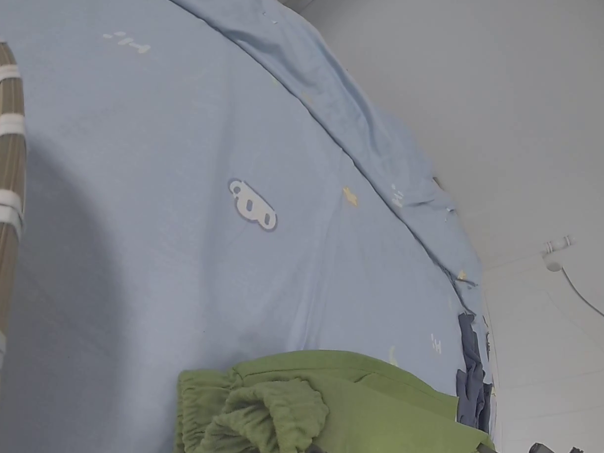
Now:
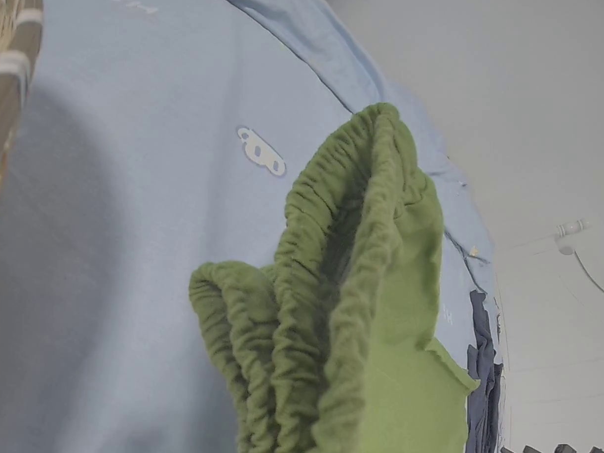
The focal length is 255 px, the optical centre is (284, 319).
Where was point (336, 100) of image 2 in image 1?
[326, 135]
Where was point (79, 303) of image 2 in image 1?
[85, 382]
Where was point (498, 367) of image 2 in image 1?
[488, 387]
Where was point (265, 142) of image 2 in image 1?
[257, 194]
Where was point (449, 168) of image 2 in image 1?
[437, 195]
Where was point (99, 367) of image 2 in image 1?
[109, 440]
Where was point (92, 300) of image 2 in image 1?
[97, 378]
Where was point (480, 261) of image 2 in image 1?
[468, 284]
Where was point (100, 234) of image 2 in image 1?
[100, 312]
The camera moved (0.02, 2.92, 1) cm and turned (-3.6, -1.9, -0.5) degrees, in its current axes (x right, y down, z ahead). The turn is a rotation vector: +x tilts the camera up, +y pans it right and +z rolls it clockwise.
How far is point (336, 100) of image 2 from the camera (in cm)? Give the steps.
Match in image 1: (326, 135)
Lens distortion: too large to triangulate
Estimated depth ≈ 31.6 cm
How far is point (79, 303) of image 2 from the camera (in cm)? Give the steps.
Match in image 1: (85, 382)
Lens distortion: too large to triangulate
Estimated depth ≈ 9.3 cm
